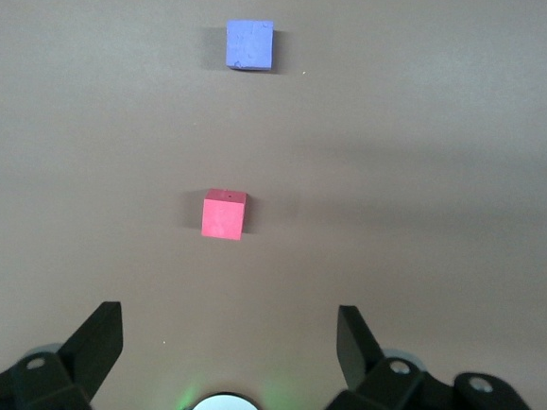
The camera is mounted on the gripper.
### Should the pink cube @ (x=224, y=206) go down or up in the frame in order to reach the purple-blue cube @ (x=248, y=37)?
up

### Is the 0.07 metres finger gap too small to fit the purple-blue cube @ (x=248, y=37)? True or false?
false

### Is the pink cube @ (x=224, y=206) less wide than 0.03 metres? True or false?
false

